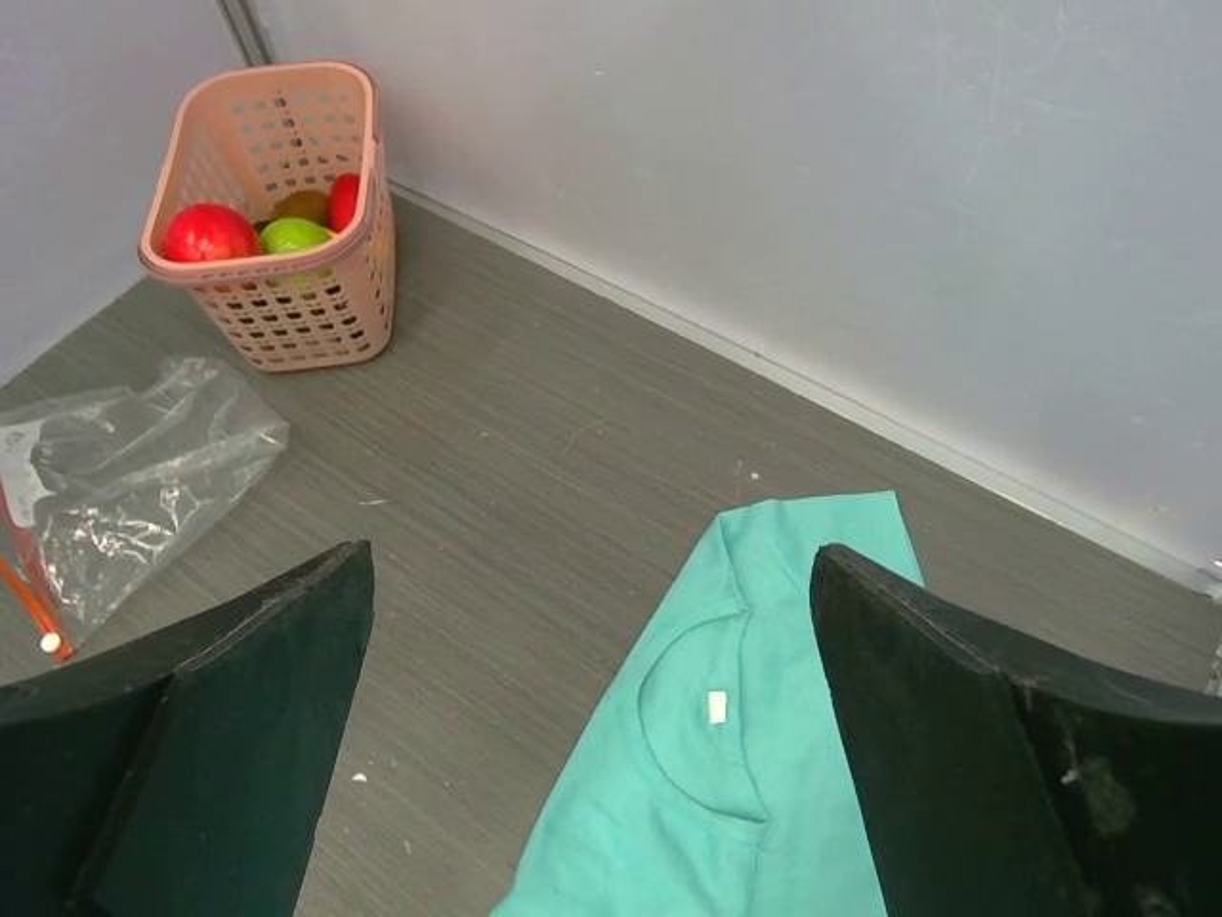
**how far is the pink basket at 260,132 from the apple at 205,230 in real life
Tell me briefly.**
I'd say 0.225 m.

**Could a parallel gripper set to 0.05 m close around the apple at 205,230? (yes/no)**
No

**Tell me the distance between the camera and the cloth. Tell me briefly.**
Close to 0.555 m.

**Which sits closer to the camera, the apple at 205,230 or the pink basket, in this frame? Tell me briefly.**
That's the apple.

